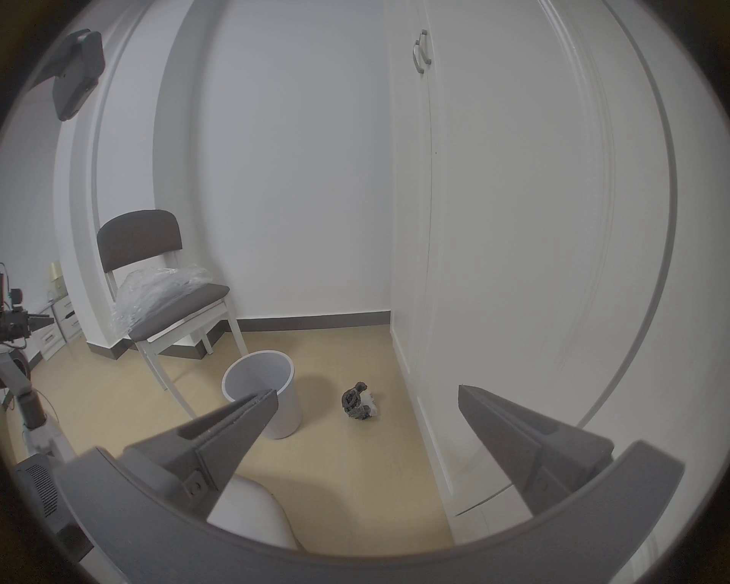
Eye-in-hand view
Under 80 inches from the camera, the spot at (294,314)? yes
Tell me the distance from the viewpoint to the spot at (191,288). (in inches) roughly 22.7 inches
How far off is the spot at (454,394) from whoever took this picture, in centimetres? roughly 34.7 centimetres
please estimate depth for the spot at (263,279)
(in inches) roughly 40.2 inches
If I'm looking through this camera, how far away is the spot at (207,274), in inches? roughly 25.4 inches
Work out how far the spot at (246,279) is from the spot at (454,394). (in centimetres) roughly 111.7 centimetres
